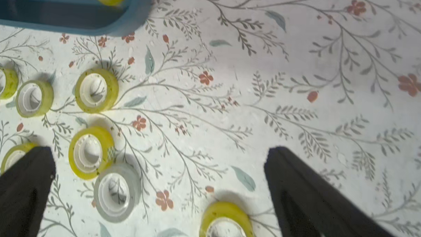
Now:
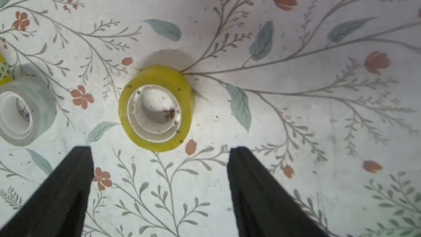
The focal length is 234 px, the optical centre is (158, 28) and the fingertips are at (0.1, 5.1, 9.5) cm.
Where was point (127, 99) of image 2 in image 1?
[208, 224]
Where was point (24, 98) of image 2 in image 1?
[128, 184]
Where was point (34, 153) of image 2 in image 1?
[105, 229]
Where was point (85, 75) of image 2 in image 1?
[173, 185]
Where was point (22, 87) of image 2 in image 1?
[127, 174]
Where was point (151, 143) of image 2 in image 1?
out of view
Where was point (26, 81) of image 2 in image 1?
[128, 169]
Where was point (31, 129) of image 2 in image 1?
[124, 211]
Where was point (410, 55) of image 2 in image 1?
out of view
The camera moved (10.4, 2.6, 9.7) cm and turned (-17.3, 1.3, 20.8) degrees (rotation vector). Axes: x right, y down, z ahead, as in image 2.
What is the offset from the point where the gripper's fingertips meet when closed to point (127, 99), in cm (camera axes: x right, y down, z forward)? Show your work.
Same point in image 1: (208, 224)
Lens distortion: small
With the camera's turn undone = (208, 224) rotated by (17.3, -1.3, -20.8) degrees = (239, 103)
Disparity in x = 239 - 127 = 112 px
Pixels from centre = 239 - 158 = 81 px
Depth = (focal length * move right - pixels from centre * move ahead) / disparity = (234 * 10.4 - 81 * 9.7) / 112 = (2433.6 - 785.7) / 112 = 1647.9 / 112 = 14.7 cm
Right of the camera ~ -2.0 cm
Down from the camera ~ 4.2 cm
From the fingertips = (right, down, depth) - fingertips = (-2.0, 4.2, 14.7) - (0.1, 5.1, 9.5) = (-2.1, -0.9, 5.2) cm
If I closed now, would that point be between the fingertips? no
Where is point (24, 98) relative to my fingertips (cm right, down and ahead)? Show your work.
Same point in image 1: (128, 184)
Lens distortion: small
With the camera's turn undone = (128, 184) rotated by (17.3, -1.3, -20.8) degrees = (165, 99)
Disparity in x = 165 - 24 = 141 px
Pixels from centre = 165 - 158 = 7 px
Depth = (focal length * move right - pixels from centre * move ahead) / disparity = (234 * 10.4 - 7 * 9.7) / 141 = (2433.6 - 67.9) / 141 = 2365.7 / 141 = 16.8 cm
Right of the camera ~ -9.8 cm
Down from the camera ~ 4.6 cm
From the fingertips = (right, down, depth) - fingertips = (-9.8, 4.6, 16.8) - (0.1, 5.1, 9.5) = (-9.9, -0.5, 7.3) cm
If I closed now, would that point be between the fingertips? no
